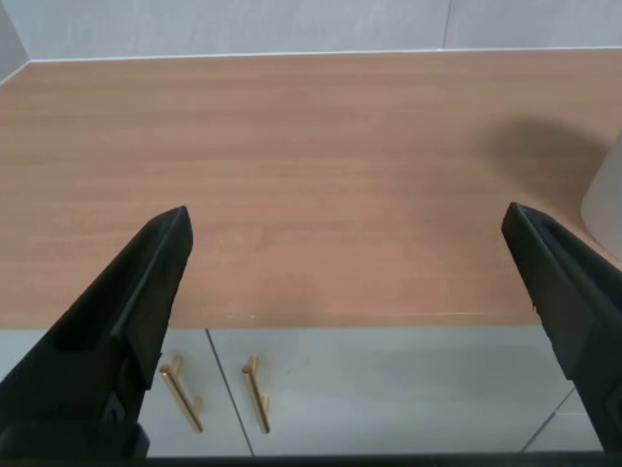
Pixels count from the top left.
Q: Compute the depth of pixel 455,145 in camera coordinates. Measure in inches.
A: 21.0 inches
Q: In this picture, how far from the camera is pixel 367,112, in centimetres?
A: 60.5 centimetres
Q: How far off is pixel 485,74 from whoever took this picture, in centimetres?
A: 69.4 centimetres
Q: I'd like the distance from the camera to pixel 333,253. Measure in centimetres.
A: 39.5 centimetres
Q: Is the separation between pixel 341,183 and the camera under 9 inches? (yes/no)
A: no
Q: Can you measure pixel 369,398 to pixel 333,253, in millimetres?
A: 160 millimetres
